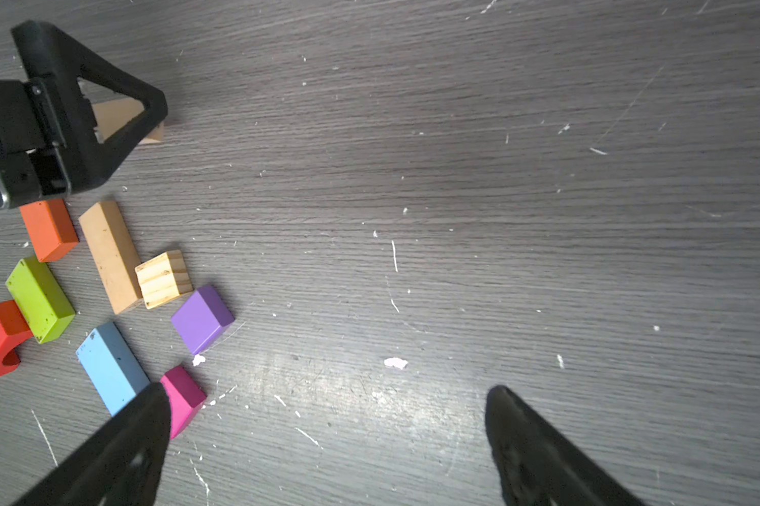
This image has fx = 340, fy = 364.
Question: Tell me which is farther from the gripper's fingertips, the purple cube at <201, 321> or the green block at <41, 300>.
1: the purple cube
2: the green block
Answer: 2

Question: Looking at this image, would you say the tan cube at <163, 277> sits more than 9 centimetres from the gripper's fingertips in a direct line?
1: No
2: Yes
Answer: 2

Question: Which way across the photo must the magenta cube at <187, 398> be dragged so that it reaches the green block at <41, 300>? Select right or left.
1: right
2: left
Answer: 2

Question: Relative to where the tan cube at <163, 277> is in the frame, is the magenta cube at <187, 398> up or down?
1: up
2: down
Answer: 2

